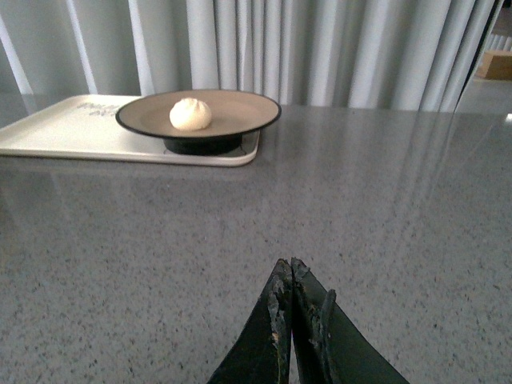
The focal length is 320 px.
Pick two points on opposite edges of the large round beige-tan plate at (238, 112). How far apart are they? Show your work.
Physical size: about 22.1 cm
Opposite edges: (116, 115), (279, 115)
Size in pixels = 279 - 116 = 163 px
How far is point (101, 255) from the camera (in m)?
0.26
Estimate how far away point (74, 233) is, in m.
0.29
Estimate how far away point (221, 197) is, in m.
0.35
